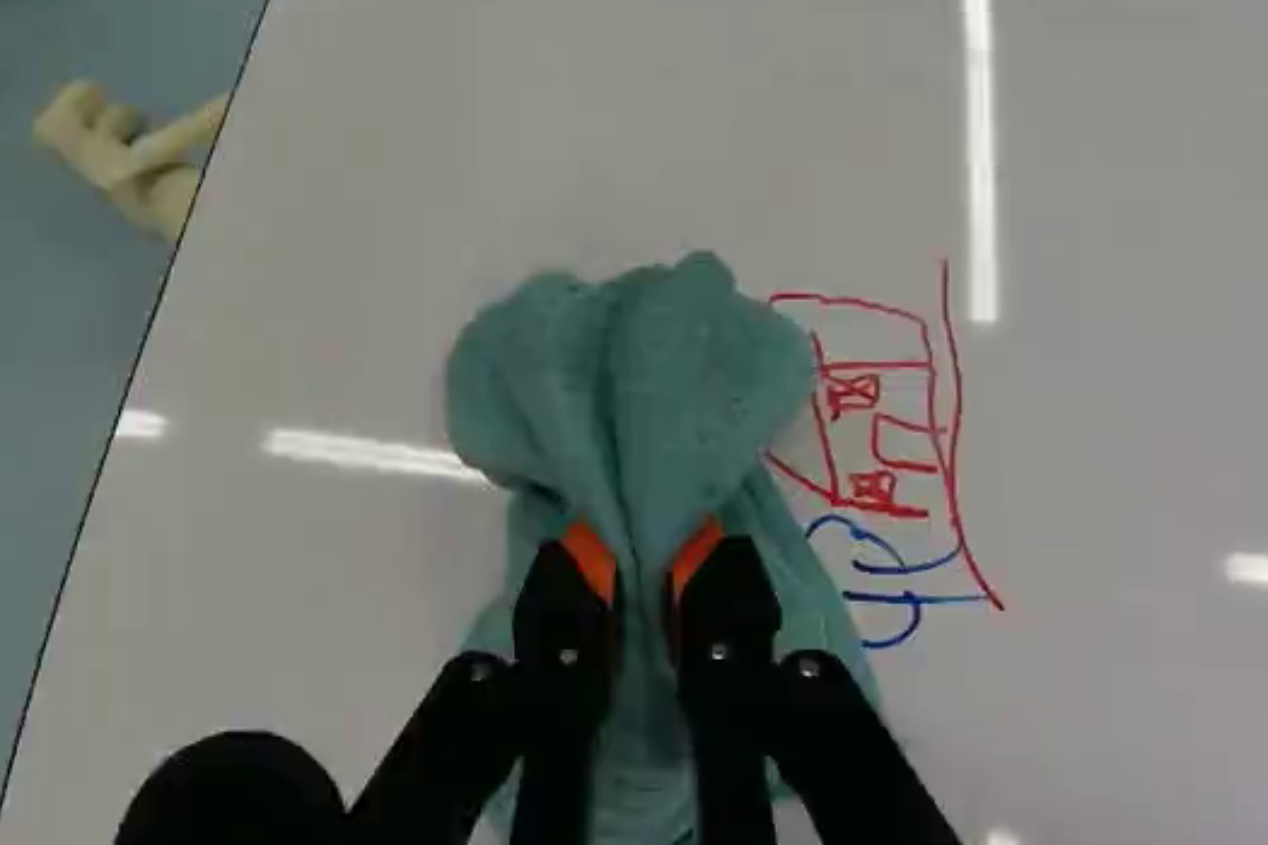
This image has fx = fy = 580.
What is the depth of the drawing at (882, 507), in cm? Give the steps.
Real span ≈ 14.8 cm
Edge pixels: (847, 297), (904, 640)
Span in pixels = √((904 - 847)² + (640 - 297)²) = 348 px
Distance = focal length · real span / span in pixels = 580 · 14.8 / 348 = 24.7 cm
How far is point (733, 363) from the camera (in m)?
0.19
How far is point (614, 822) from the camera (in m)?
0.17
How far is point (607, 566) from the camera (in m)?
0.15
